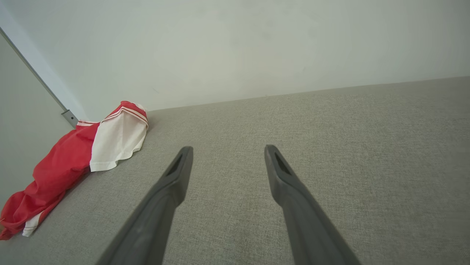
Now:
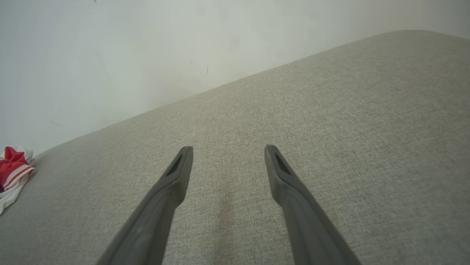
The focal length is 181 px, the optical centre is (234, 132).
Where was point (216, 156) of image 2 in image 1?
[342, 162]
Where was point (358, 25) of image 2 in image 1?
out of view
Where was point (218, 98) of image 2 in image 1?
[328, 103]
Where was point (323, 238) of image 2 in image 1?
on the gripper
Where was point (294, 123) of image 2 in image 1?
[431, 152]
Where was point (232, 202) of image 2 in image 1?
[368, 209]
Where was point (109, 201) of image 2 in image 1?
[235, 173]
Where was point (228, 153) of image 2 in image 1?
[356, 163]
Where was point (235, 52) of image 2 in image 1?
[340, 57]
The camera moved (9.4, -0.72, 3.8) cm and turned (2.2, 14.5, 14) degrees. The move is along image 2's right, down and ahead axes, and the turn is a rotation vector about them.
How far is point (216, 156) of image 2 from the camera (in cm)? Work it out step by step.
Same point in image 1: (342, 162)
Lens distortion: small
Without the rotation = (342, 162) rotated by (-2.2, -14.5, -14) degrees = (292, 146)
Parallax in x = 292 - 216 = 76 px
Pixels from centre = 292 - 234 = 58 px
Depth = (focal length × move right - pixels from centre × move ahead) / parallax = (181 × 9.4 - 58 × 3.8) / 76 = (1701.4 - 220.4) / 76 = 1481 / 76 = 19.5 cm
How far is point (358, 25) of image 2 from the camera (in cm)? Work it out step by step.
Same point in image 1: out of view, so can't triangulate
Depth by eye ≈ 44.1 cm
